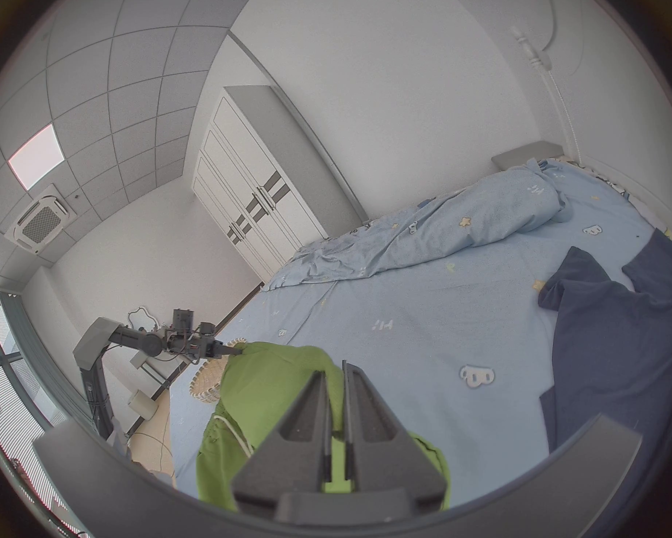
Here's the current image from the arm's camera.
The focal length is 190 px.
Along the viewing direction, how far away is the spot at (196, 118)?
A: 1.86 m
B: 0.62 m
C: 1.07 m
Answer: A
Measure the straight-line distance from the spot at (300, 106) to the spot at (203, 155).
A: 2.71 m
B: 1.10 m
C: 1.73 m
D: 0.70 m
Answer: B
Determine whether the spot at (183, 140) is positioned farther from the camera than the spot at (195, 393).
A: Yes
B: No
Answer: A
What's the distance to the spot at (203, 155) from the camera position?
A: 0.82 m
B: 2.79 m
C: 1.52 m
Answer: C
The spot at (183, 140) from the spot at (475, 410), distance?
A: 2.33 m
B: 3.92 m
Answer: B
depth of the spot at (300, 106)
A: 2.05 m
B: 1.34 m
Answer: B
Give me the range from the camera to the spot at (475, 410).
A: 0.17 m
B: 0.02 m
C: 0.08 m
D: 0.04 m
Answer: A
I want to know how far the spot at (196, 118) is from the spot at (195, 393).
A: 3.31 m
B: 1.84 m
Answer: A
